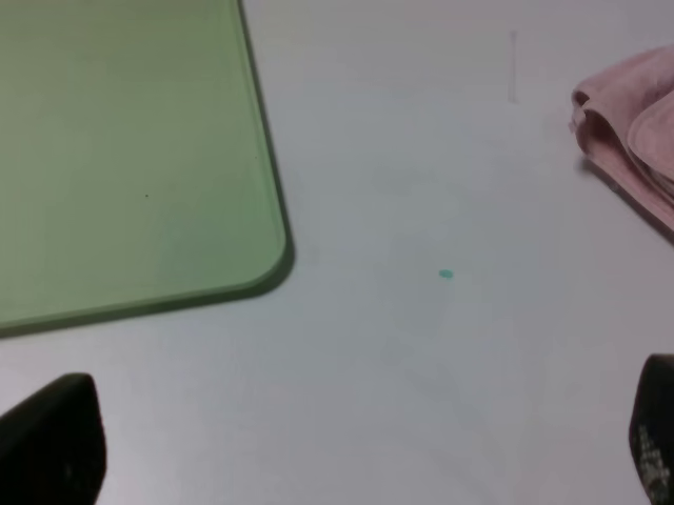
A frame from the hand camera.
1. Should the hand be moved left or right to match up with the pink fluffy terry towel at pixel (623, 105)?
A: left B: right
B
2. Side offset from my fingertips to the light-green plastic tray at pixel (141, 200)?
A: 0.136 m right B: 0.136 m left
B
3. If the gripper moves 0.2 m in the direction it points, is it still short of the pink fluffy terry towel, or not?
A: Yes B: No
A
